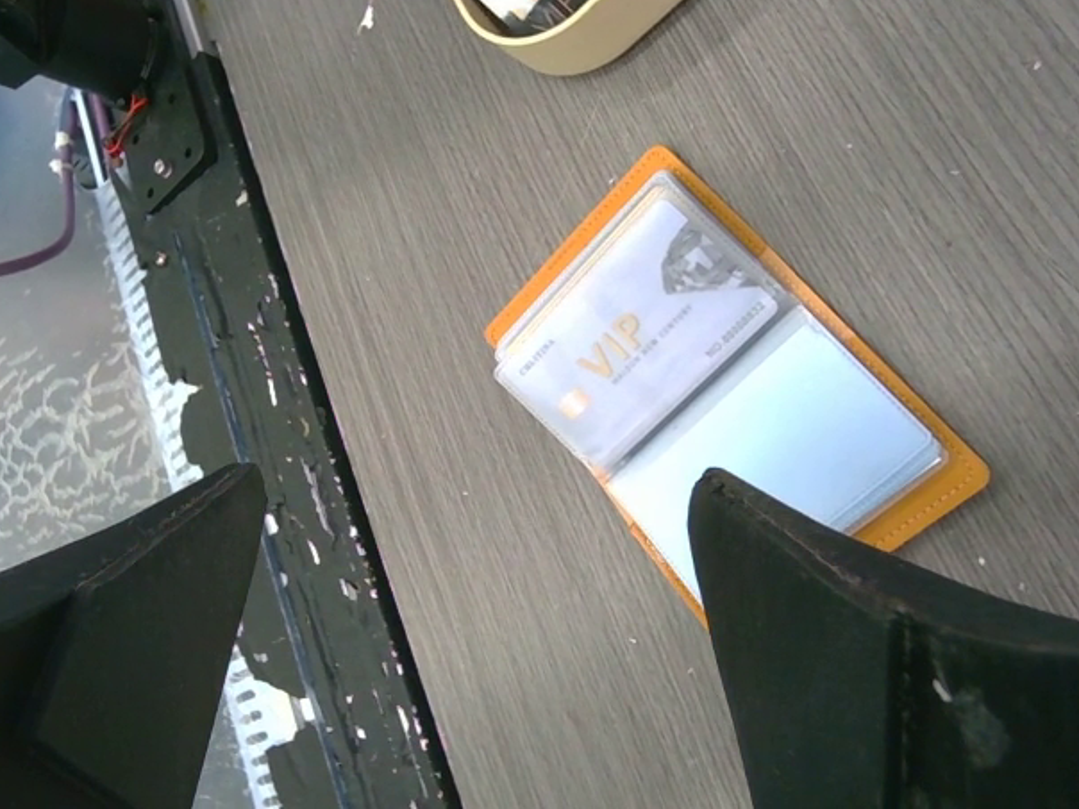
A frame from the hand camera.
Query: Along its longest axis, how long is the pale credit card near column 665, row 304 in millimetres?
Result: ~92 millimeters
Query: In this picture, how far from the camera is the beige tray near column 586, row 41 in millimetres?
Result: ~290 millimeters
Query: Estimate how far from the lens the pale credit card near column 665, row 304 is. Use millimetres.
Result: ~265 millimeters
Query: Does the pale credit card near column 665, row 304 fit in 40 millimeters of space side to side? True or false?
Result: False
